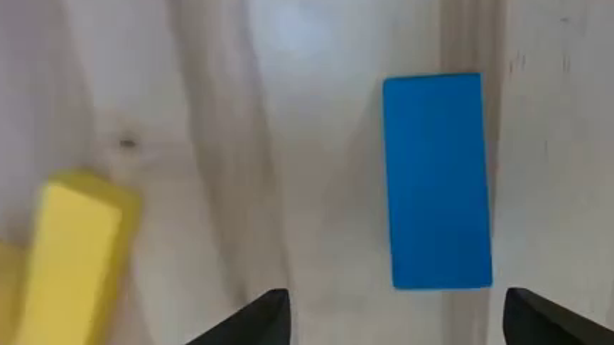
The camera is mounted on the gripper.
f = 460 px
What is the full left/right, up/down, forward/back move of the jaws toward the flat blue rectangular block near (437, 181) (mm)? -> right by 9 millimetres, up by 25 millimetres and forward by 29 millimetres
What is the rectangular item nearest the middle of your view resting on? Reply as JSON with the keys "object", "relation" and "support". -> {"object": "blue rectangular block", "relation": "on", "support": "pale wooden surface"}
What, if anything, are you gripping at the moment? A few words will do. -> Nothing; the gripper looks empty.
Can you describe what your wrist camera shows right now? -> I'm looking down at a pale wooden surface with visible grain and a dark knot. A blue rectangular block lies to the right of centre, and blurry yellow block-like shapes are at the lower left. The dark tips of a gripper show at the bottom edge.
